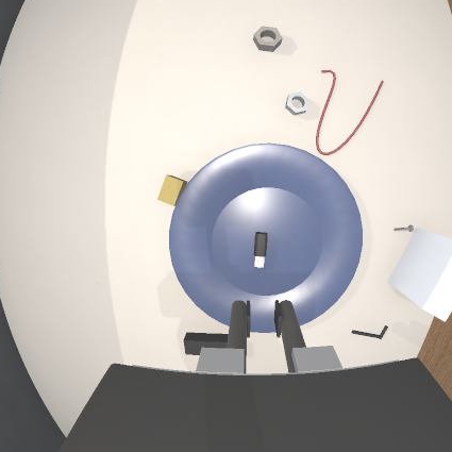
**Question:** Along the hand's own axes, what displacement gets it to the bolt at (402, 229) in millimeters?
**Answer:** The move is 213 mm to the right, 26 mm up and 159 mm forward.

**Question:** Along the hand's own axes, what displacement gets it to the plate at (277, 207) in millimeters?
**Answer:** The move is 26 mm to the right, 49 mm up and 160 mm forward.

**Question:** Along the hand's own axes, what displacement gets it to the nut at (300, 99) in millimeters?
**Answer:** The move is 55 mm to the right, 190 mm up and 162 mm forward.

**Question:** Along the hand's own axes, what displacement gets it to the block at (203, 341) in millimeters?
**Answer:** The move is 73 mm to the left, 136 mm down and 136 mm forward.

